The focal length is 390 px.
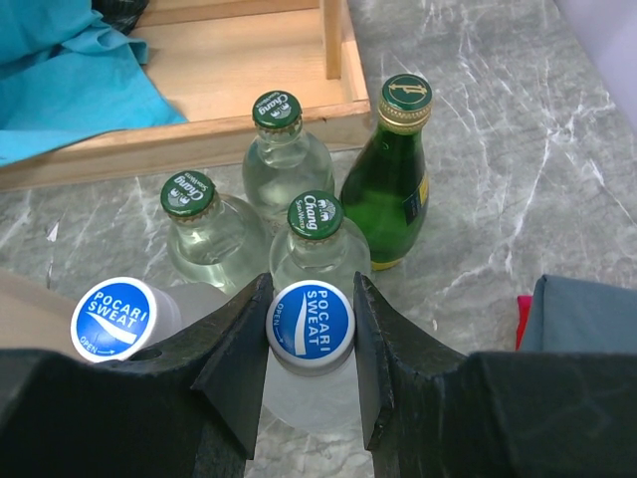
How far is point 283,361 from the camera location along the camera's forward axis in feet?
0.405

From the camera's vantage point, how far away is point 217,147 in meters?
0.378

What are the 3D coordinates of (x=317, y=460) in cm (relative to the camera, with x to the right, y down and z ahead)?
(-0.7, 16.8, 29.1)

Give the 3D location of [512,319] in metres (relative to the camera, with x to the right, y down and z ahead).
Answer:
(0.159, 0.070, 0.332)

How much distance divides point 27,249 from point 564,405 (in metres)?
0.454

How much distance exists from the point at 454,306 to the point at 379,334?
269mm

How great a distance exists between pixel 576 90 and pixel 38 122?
0.595 metres

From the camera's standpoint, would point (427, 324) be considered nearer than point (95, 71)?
Yes

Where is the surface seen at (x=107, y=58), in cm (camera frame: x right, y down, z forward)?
(-23.8, -19.4, 42.1)

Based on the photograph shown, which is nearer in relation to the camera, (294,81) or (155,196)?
(155,196)

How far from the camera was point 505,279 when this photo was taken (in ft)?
1.138

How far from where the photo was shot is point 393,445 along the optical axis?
66mm

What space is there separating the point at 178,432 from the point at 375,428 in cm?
4.7

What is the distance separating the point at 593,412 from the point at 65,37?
1.760 ft

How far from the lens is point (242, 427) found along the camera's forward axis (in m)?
0.104

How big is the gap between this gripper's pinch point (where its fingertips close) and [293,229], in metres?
0.043

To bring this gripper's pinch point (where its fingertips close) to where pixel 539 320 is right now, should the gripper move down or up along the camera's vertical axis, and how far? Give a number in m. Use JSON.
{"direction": "down", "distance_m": 0.044}

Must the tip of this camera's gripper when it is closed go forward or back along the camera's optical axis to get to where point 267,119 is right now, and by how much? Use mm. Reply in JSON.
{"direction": "forward", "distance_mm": 64}

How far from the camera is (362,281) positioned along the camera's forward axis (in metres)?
0.135

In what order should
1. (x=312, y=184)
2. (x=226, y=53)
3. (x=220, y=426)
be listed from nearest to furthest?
1. (x=220, y=426)
2. (x=312, y=184)
3. (x=226, y=53)

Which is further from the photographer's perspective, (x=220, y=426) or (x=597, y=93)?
(x=597, y=93)

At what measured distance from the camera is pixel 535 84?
0.443 meters

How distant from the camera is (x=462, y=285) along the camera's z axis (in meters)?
0.345

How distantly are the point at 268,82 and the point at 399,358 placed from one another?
428mm

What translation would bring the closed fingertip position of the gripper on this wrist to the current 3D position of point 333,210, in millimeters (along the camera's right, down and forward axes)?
(9, -31, 37)

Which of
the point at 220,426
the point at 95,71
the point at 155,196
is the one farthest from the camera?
the point at 95,71

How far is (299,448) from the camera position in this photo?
0.294m
